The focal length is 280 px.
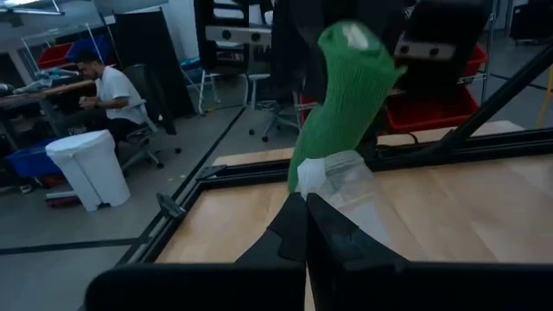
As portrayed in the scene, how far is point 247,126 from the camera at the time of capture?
365.6 centimetres

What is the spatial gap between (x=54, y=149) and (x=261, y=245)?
272.8 cm

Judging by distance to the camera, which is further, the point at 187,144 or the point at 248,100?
the point at 187,144

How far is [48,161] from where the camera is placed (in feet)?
7.969

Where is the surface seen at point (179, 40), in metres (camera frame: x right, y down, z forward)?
(-1.650, -1.963, 4.632)

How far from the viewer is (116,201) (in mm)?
2405

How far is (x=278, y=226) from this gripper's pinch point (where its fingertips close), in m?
0.036

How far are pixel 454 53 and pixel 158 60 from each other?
15.083 ft

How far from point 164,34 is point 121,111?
6.284ft

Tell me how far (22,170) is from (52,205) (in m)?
0.395

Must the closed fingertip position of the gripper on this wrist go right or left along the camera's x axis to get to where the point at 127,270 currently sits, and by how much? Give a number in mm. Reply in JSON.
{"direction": "left", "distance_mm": 29}

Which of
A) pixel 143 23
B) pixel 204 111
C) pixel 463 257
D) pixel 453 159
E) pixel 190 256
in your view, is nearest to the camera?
pixel 463 257

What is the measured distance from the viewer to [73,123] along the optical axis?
289.1 cm

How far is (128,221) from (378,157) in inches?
83.17

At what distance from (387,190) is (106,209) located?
99.58 inches

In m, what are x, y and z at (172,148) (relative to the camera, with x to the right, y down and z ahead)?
(-1.329, -0.123, 3.502)

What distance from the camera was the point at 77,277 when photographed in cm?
164.7

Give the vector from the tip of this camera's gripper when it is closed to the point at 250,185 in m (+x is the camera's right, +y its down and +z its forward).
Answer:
(-0.073, 0.041, 0.511)

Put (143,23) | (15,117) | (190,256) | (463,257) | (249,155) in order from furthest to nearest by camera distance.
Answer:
1. (143,23)
2. (15,117)
3. (249,155)
4. (190,256)
5. (463,257)

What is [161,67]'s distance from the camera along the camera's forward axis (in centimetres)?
418.0

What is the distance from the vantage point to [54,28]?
463.8 centimetres

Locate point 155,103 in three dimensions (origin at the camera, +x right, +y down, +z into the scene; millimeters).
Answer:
(-1292, -578, 2942)

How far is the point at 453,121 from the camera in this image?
5.726ft

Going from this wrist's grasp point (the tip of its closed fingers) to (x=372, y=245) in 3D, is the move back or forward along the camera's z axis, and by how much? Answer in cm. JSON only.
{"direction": "back", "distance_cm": 4.5}

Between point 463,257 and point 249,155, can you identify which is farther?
point 249,155

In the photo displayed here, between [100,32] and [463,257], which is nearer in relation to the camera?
[463,257]

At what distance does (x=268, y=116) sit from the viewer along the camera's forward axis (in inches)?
151.81
